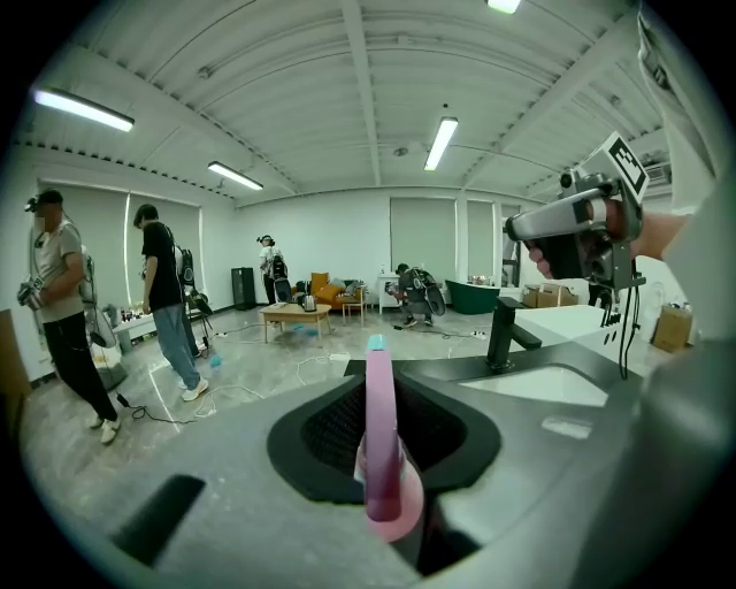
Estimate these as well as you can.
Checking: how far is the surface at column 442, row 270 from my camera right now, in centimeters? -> about 404 centimeters
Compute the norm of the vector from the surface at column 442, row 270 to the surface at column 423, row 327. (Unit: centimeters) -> about 187 centimeters
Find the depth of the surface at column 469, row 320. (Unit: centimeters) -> about 302 centimeters
